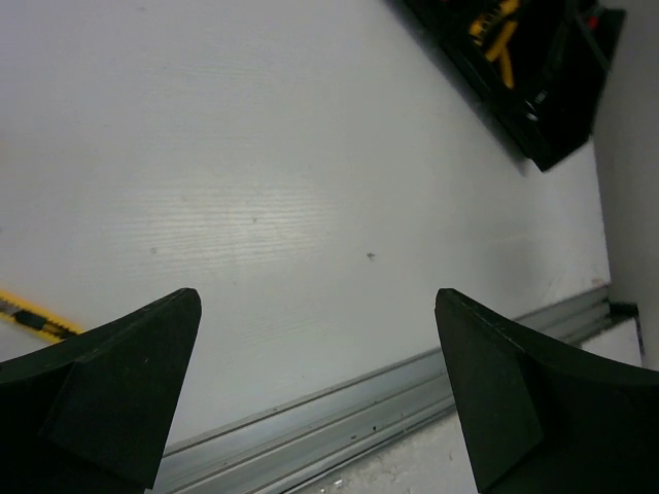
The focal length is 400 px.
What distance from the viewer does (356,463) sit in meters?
0.388

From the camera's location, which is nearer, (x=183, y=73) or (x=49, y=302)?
(x=49, y=302)

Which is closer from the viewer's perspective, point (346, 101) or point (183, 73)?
point (183, 73)

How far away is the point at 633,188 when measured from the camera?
2.364 feet

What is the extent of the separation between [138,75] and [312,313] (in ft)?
0.777

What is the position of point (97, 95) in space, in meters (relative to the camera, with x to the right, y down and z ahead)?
(-0.165, -0.111, 0.279)

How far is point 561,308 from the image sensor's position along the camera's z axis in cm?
61.9

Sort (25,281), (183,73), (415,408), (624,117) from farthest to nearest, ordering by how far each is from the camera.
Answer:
(624,117), (415,408), (183,73), (25,281)

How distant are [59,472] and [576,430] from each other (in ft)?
0.307

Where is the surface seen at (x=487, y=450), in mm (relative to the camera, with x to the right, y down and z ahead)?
(40, 50, 101)

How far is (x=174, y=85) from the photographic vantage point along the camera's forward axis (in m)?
0.309

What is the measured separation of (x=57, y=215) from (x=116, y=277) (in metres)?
0.055

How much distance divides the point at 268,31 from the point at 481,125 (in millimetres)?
304

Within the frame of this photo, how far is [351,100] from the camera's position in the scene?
0.406 metres

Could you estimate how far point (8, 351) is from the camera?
246 millimetres

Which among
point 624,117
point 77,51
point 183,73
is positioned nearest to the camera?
point 77,51

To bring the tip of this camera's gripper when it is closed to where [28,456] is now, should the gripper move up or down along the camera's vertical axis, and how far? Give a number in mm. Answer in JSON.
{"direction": "down", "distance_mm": 19}

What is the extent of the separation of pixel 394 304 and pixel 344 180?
5.49 inches

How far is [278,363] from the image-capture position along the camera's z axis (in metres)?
0.348

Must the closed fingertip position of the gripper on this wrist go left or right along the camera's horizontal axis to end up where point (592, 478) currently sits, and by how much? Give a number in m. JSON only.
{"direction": "right", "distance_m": 0.048}

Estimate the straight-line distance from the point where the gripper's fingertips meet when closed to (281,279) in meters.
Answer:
0.207

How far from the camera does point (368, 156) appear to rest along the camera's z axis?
41.4cm

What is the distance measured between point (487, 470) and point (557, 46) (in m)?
0.559

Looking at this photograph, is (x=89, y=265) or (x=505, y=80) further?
(x=505, y=80)

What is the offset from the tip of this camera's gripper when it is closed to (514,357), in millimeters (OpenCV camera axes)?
(45, 6, -64)

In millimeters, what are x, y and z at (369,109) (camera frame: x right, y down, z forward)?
(39, -149, 418)

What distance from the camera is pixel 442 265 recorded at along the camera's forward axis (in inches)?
18.44
